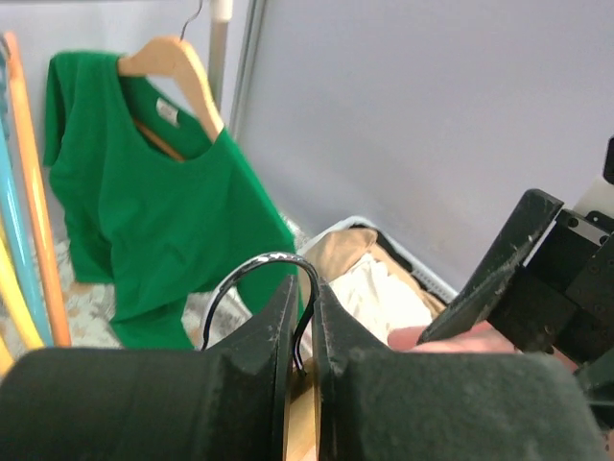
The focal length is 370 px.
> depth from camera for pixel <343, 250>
70.2 centimeters.
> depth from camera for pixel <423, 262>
86.8 centimeters.
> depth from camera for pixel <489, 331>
25.9 centimeters.
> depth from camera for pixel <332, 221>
97.6 centimeters.
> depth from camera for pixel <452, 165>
72.3 centimeters.
